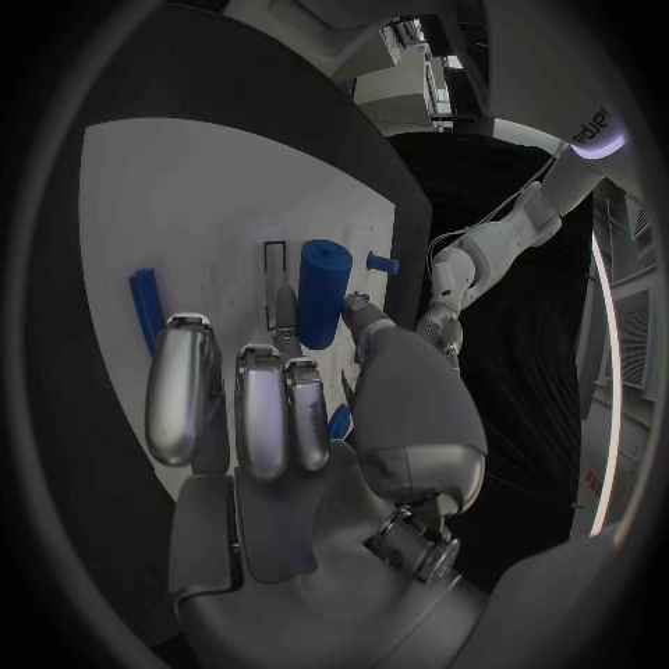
further back: the surface at (441, 160) or the surface at (213, 258) - The surface at (441, 160).
the surface at (225, 285)–the surface at (441, 160) distance - 150.2 cm.
the surface at (344, 411) depth estimate - 30.8 cm.
the surface at (455, 269) z distance from camera - 30.6 cm.
